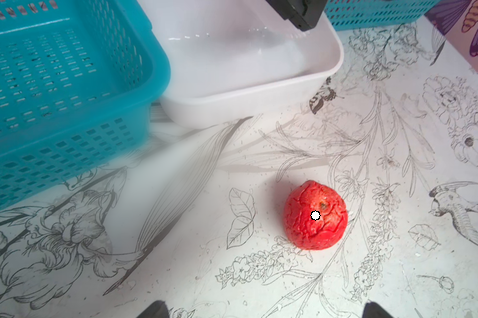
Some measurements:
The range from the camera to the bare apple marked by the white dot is 8 inches.
